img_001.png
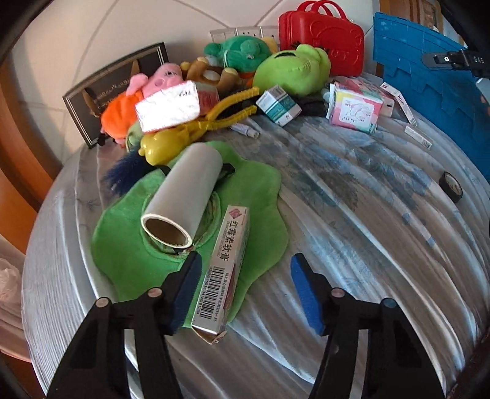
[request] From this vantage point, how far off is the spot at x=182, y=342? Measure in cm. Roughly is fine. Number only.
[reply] 11
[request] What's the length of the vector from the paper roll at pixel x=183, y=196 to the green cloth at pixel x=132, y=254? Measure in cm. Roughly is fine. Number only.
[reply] 8
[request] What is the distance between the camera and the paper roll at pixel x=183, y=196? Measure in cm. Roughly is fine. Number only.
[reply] 14
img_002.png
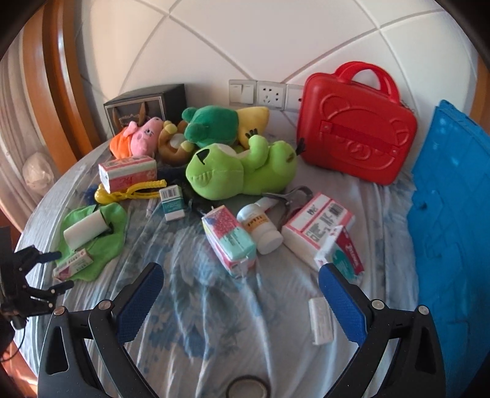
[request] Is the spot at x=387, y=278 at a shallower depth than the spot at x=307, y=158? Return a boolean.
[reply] true
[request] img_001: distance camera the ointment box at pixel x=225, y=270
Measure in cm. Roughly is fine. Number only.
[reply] 12
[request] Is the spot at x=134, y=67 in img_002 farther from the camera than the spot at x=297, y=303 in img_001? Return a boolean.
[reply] true
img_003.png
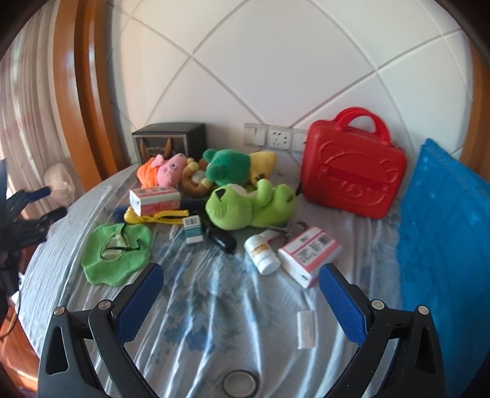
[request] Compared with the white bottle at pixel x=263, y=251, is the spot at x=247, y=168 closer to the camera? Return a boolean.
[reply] false
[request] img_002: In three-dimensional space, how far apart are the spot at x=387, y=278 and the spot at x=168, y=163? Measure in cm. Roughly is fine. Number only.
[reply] 52
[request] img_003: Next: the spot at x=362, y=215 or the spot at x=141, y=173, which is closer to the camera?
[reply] spot at x=362, y=215
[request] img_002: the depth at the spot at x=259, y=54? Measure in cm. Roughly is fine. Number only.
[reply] 38
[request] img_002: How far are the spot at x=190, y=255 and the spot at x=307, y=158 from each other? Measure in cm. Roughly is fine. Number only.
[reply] 34
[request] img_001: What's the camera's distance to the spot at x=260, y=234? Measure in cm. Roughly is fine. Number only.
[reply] 16
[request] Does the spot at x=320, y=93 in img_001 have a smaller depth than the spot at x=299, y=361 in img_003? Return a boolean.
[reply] false
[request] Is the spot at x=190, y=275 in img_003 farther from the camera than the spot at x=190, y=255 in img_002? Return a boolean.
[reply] true
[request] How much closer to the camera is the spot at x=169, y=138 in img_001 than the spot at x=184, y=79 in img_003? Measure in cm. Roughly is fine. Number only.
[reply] 32
